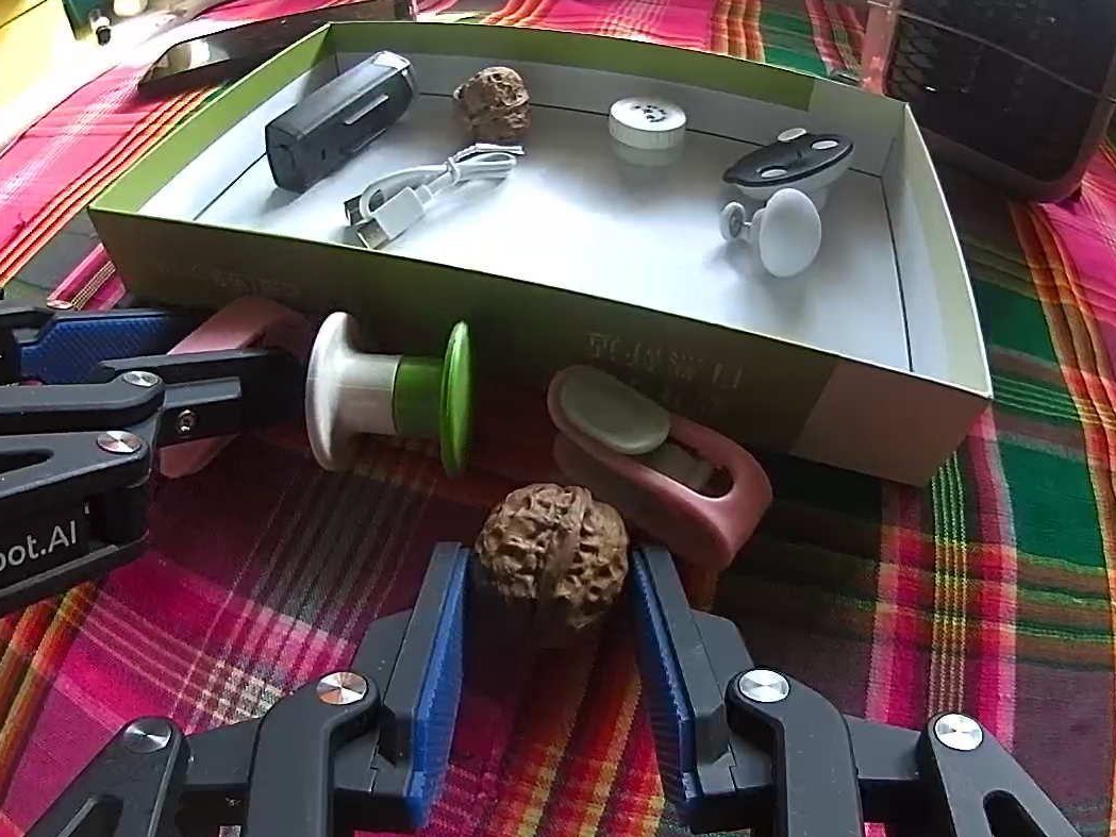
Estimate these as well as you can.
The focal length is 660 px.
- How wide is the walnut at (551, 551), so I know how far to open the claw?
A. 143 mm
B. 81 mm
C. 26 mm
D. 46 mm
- C
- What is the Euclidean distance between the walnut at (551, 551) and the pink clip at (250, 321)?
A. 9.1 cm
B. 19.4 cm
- A
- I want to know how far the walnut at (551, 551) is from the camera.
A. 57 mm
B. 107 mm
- B
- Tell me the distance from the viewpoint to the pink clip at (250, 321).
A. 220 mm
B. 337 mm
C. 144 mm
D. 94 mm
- C
